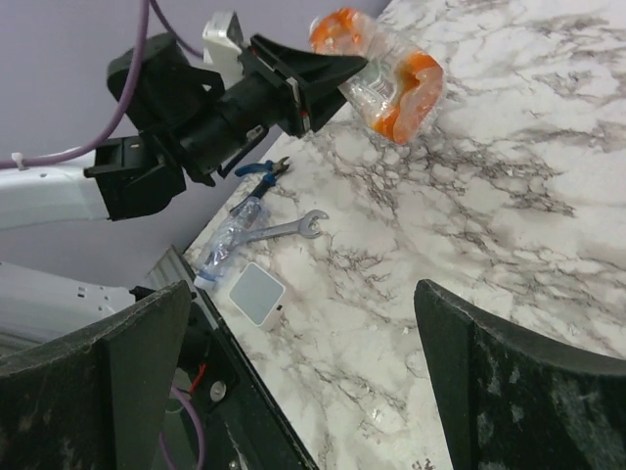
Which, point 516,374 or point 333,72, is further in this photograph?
point 333,72

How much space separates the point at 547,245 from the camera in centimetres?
38.8

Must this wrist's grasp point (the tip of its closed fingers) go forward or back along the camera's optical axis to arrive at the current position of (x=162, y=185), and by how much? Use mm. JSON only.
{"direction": "forward", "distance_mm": 215}

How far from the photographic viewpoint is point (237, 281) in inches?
23.84

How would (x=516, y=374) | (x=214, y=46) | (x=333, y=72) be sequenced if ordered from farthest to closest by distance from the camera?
1. (x=214, y=46)
2. (x=333, y=72)
3. (x=516, y=374)

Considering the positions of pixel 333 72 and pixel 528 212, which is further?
pixel 528 212

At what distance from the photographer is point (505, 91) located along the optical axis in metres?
0.510

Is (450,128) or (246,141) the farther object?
(450,128)

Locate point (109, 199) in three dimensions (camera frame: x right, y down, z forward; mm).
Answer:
(-194, -36, 356)

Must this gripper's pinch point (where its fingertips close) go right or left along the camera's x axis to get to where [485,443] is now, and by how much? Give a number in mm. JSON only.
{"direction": "right", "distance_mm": 44}

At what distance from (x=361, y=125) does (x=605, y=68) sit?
13.14 inches

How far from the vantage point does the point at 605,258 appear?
35.3 cm

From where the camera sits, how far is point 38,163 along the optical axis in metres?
0.346

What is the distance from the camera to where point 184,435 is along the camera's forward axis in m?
0.543

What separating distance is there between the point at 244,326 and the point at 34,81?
48.8 cm

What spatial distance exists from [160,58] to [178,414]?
0.493 metres

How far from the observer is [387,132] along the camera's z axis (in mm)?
352

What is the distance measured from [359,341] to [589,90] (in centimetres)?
39.8

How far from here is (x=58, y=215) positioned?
1.171 feet

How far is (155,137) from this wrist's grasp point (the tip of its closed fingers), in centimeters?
26.5

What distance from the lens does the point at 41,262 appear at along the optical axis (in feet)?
2.279

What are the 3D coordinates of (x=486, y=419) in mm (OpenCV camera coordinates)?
(38, 41, 85)

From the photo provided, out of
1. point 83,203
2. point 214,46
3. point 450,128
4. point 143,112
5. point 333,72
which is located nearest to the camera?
point 143,112

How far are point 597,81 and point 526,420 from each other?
1.702ft

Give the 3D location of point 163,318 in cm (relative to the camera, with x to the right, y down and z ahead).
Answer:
(-5.0, 2.6, 12.4)

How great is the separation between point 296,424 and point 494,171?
1.264ft

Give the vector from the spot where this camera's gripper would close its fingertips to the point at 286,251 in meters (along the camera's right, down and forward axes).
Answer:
(-0.042, 0.001, 0.459)
